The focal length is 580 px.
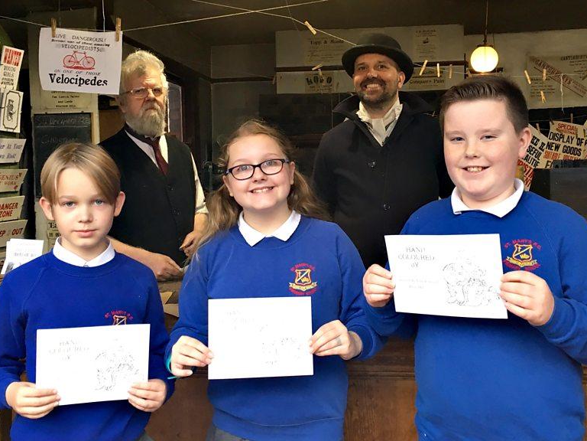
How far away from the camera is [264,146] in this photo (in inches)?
59.2

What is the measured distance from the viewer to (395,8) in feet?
20.0

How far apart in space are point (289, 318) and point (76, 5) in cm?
420

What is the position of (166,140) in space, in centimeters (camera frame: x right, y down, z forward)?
(-59, -37, 270)

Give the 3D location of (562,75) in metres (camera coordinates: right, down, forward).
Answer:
(3.34, -1.79, 7.13)

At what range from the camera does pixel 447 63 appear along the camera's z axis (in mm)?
6872

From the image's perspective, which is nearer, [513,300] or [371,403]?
[513,300]

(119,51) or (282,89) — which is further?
(282,89)

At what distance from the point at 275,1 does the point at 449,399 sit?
4952 mm

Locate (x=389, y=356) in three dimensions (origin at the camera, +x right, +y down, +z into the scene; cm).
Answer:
(31, 44, 185)

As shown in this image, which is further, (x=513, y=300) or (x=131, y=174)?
(x=131, y=174)

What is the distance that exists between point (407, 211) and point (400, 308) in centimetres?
115

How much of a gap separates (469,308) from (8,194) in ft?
11.3

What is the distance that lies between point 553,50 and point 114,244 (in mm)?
6772

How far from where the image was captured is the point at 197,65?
277 inches

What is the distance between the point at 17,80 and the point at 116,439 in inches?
118

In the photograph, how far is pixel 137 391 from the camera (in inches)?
53.7

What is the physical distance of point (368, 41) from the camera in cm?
246

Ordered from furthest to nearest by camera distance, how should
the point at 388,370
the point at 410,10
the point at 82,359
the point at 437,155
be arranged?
the point at 410,10 > the point at 437,155 > the point at 388,370 > the point at 82,359

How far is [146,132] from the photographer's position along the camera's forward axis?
2.56 meters

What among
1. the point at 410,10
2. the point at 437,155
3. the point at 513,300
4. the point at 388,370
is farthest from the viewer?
the point at 410,10

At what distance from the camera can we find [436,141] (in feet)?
7.84

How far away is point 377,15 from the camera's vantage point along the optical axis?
6.36 metres
